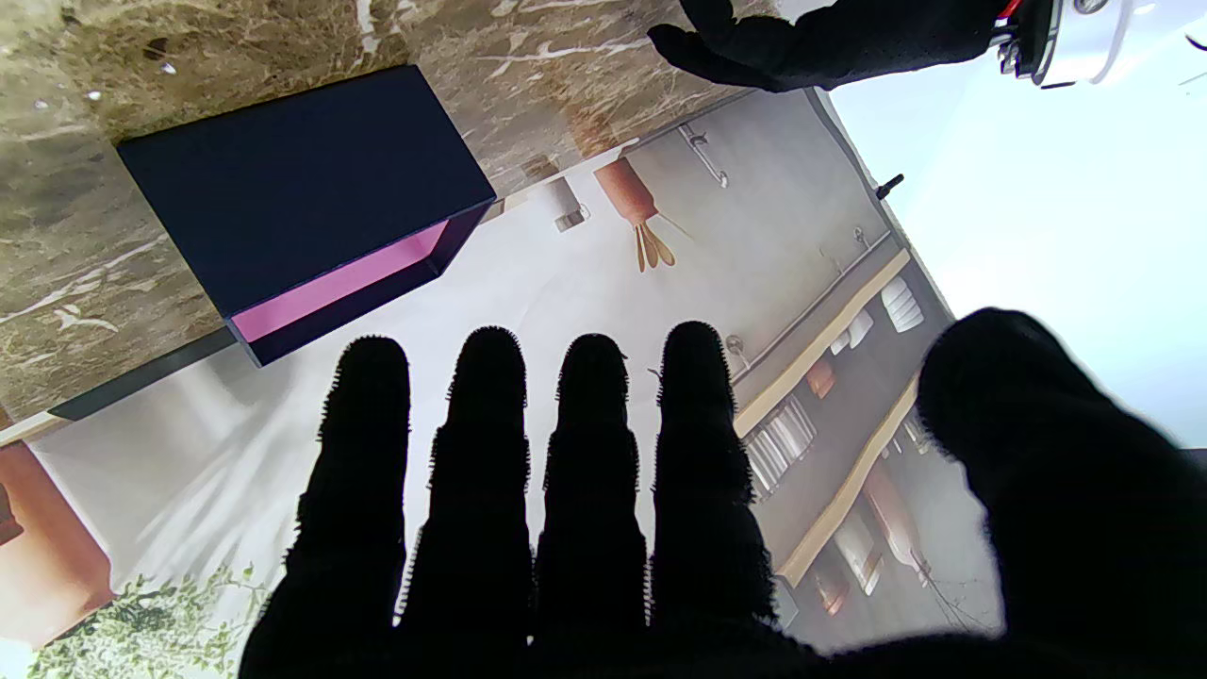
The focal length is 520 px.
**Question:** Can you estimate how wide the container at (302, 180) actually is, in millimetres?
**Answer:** 124 mm

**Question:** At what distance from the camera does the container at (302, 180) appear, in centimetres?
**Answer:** 20.9 cm

